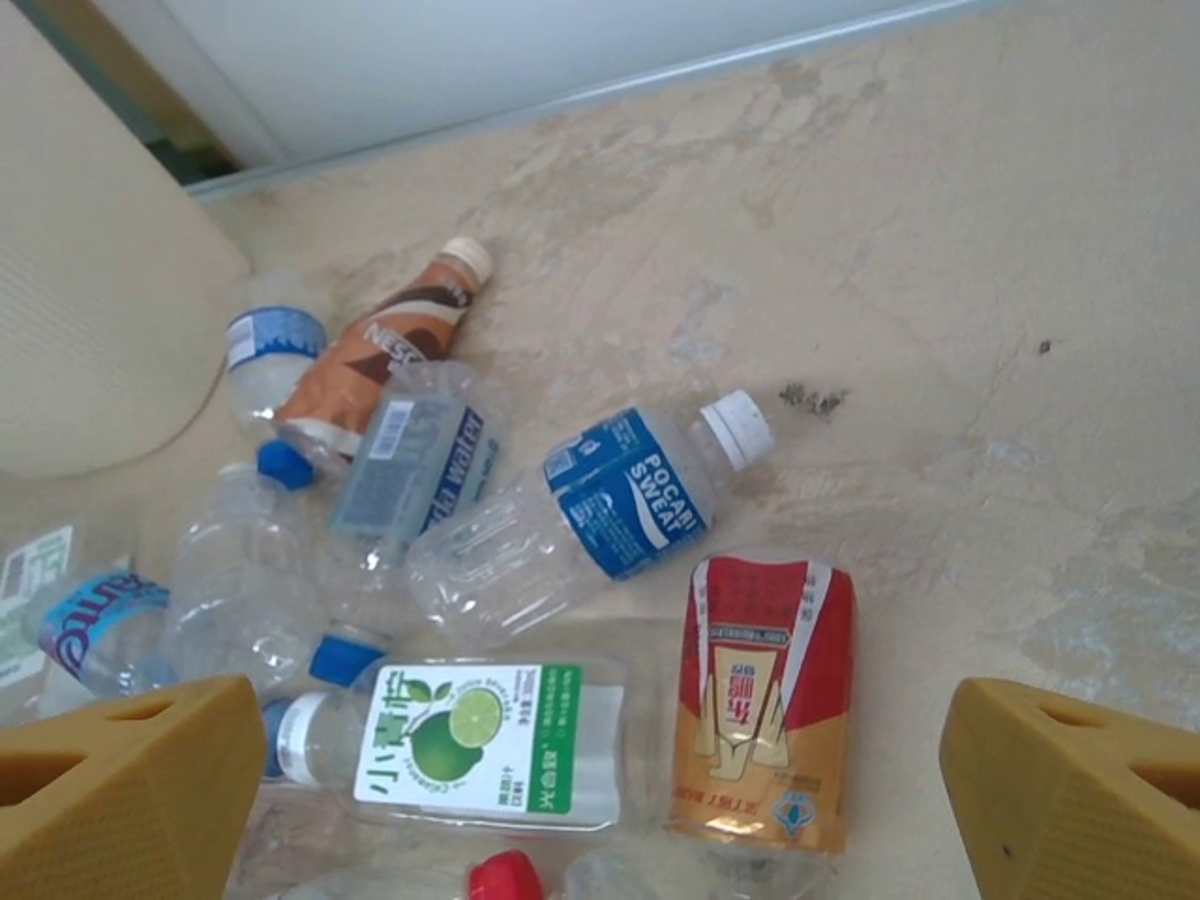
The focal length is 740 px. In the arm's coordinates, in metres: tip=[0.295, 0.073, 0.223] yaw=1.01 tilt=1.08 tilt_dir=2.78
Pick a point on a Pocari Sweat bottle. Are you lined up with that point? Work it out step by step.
Pocari Sweat bottle: pixel (623, 495)
Where the gripper would land if it went straight down: (786, 834)
Offset right in the image ≈ -0.046 m
Offset up in the image ≈ 0.119 m
Image right, in the arm's axes = (cos(yaw), sin(yaw)) = (cos(1.01), sin(1.01)) = (0.532, 0.847)
Image up, in the arm's axes = (-sin(yaw), cos(yaw)) = (-0.847, 0.532)
Move = offset right × image right + offset up × image up = -0.046 × (0.532, 0.847) + 0.119 × (-0.847, 0.532) = (-0.125, 0.024) m
Target = tip + move = (0.295, 0.073) + (-0.125, 0.024) = (0.170, 0.097) m
Length of the move = √((-0.125)² + 0.024²) = 0.127 m
Lined up (within 0.02 m)? 0.127 ≥ 0.02, so no
